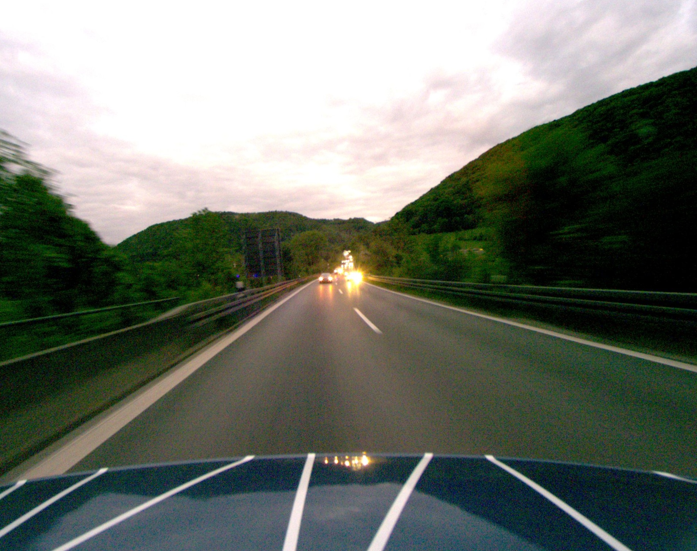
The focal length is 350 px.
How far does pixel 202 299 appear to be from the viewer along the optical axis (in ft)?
81.7

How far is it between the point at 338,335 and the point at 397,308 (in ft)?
23.9

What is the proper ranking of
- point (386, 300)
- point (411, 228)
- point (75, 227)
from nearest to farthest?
point (386, 300)
point (75, 227)
point (411, 228)

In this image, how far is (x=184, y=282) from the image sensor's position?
1415 inches

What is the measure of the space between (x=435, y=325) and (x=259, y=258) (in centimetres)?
3204

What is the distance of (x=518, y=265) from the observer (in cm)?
1503

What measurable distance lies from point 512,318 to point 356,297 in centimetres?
1456

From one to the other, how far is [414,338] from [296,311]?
763cm

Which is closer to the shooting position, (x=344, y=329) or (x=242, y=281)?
(x=344, y=329)

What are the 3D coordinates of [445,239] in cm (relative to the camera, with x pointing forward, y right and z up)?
(2574, 673, 255)

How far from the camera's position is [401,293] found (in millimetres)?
27350

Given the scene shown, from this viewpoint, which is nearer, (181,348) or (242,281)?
(181,348)

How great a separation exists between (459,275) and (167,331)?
21996 millimetres

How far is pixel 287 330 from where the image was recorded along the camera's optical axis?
10494mm

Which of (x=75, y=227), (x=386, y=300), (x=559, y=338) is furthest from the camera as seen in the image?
(x=75, y=227)

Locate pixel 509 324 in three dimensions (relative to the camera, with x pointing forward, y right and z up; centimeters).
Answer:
(1130, 489, -153)

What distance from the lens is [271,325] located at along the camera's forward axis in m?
11.6

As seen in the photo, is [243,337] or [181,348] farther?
[243,337]

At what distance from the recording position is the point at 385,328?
1112 centimetres

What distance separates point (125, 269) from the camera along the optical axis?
74.7 ft

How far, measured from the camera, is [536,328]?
10570 millimetres

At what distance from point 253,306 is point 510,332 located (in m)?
10.2

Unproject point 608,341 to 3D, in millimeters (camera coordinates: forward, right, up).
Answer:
(8187, 5596, -1451)
